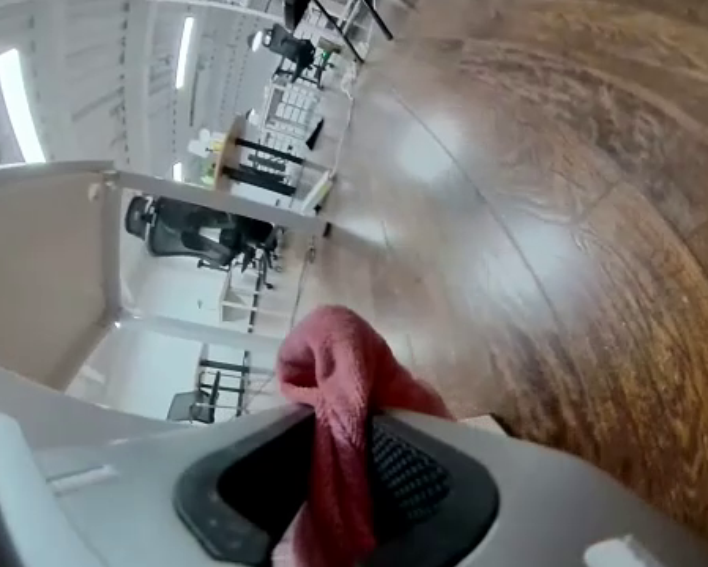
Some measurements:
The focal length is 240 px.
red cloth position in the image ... (338, 411)
